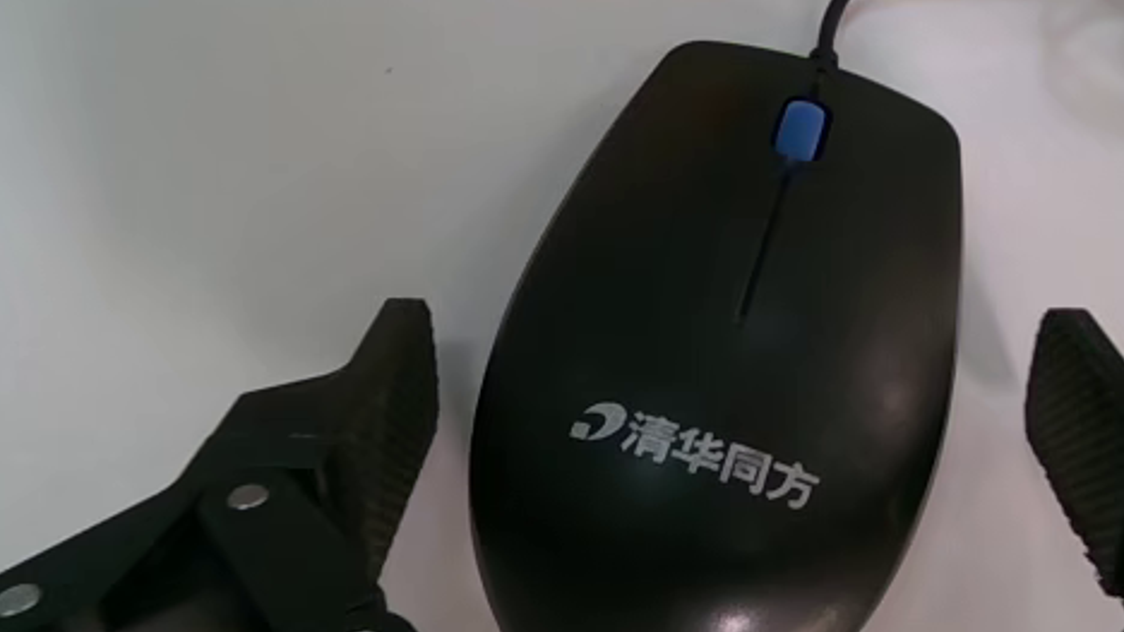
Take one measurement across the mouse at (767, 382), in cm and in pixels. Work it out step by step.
Actual size ≈ 6.2 cm
Opposite edges: (512, 295), (939, 442)
Size in pixels = √((939 − 512)² + (442 − 295)²) = 452 px
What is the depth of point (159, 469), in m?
0.17
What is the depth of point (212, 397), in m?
0.17
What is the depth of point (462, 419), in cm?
17.5
